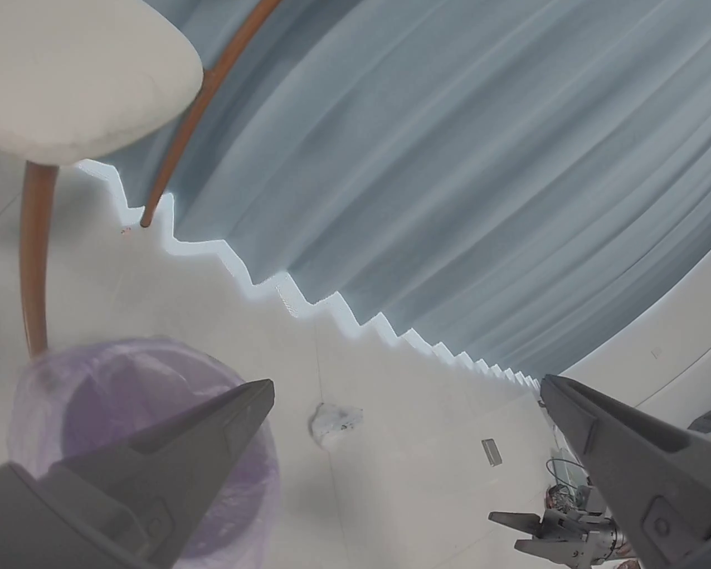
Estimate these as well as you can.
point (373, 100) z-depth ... 49.2 cm.
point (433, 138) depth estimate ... 57.9 cm.
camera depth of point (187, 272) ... 64.4 cm.
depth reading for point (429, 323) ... 108.1 cm.
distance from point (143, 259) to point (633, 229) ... 164.0 cm.
